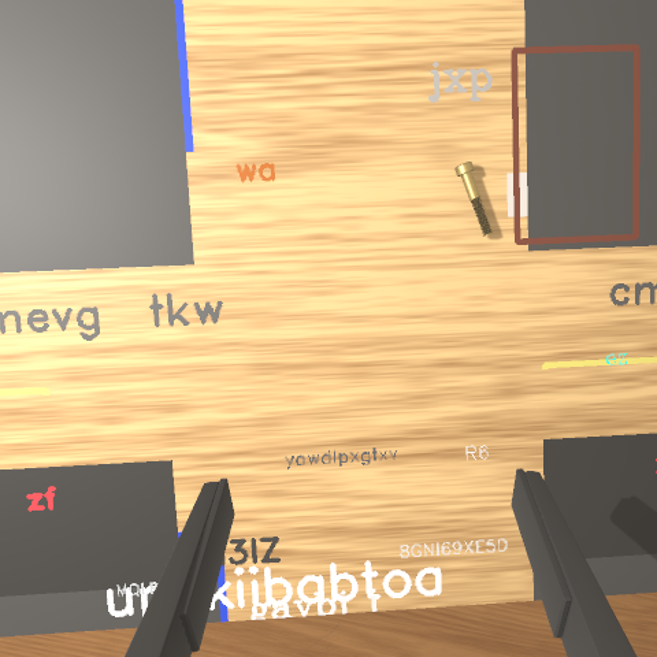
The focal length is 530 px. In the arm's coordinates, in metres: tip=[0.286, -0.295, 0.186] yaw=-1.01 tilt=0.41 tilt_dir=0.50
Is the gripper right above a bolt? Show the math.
Bolt: at (474, 195)
Spot straight below the gripper: (362, 379)
Offset right in the picture ≈ 0.050 m
Offset up in the picture ≈ 0.080 m
Picture right, in the arm's axes = (cos(yaw), sin(yaw)) = (cos(-1.01), sin(-1.01)) = (0.532, -0.847)
Picture up, in the arm's axes = (-sin(yaw), cos(yaw)) = (0.847, 0.532)
Move = offset right · picture right + offset up · picture up = 0.050 · (0.532, -0.847) + 0.080 · (0.847, 0.532) = (0.094, 0.000) m
Goal = tip + move = (0.286, -0.295) + (0.094, 0.000) = (0.380, -0.295) m
Distance to move = √(0.094² + 0.000²) = 0.094 m
Lined up (within 0.02 m)? 0.094 ≥ 0.02, so no
